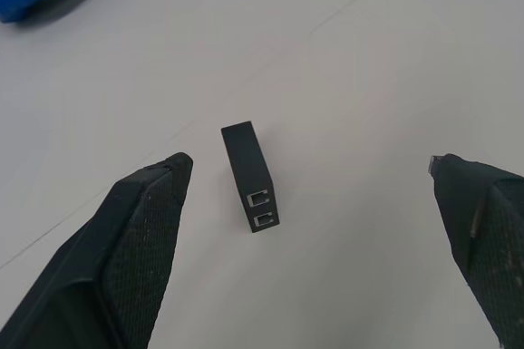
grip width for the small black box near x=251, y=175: 17 millimeters.
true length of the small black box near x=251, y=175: 60 millimeters.
